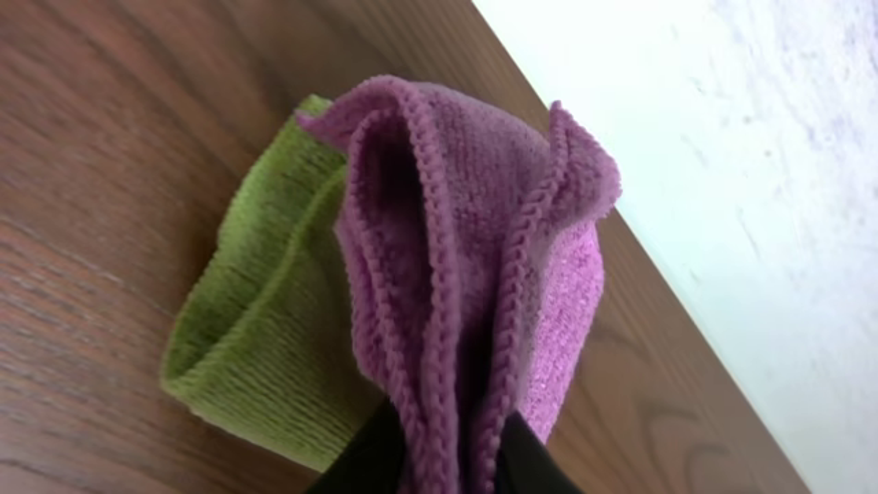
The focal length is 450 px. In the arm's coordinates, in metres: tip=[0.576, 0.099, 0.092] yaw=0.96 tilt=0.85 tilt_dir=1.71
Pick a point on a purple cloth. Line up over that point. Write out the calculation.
Purple cloth: pixel (467, 261)
Going straight down, the gripper lands at: (339, 371)
Error right in the picture ≈ -0.006 m (measured in the arm's xy plane; from this camera angle, the point appears right of the landing spot)
Error up in the picture ≈ 0.030 m
Picture right, in the arm's axes = (cos(yaw), sin(yaw)) = (cos(0.96), sin(0.96)) = (0.574, 0.819)
Picture up, in the arm's axes = (-sin(yaw), cos(yaw)) = (-0.819, 0.574)
Move = error right × picture right + error up × picture up = -0.006 × (0.574, 0.819) + 0.030 × (-0.819, 0.574) = (-0.028, 0.012) m
Goal = tip + move = (0.576, 0.099) + (-0.028, 0.012) = (0.548, 0.111) m
Length of the move = √((-0.028)² + 0.012²) = 0.030 m
Lined up to begin with (within 0.02 m)? 0.030 ≥ 0.02, so no
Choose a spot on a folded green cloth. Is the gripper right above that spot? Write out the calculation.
Folded green cloth: pixel (254, 330)
Going straight down, the gripper lands at: (339, 371)
Error right in the picture ≈ -0.022 m
Error up in the picture ≈ 0.013 m
Picture right, in the arm's axes = (cos(yaw), sin(yaw)) = (cos(0.96), sin(0.96)) = (0.574, 0.819)
Picture up, in the arm's axes = (-sin(yaw), cos(yaw)) = (-0.819, 0.574)
Move = error right × picture right + error up × picture up = -0.022 × (0.574, 0.819) + 0.013 × (-0.819, 0.574) = (-0.023, -0.011) m
Goal = tip + move = (0.576, 0.099) + (-0.023, -0.011) = (0.553, 0.088) m
Length of the move = √((-0.023)² + (-0.011)²) = 0.025 m
Lined up (within 0.02 m)? 0.025 ≥ 0.02, so no
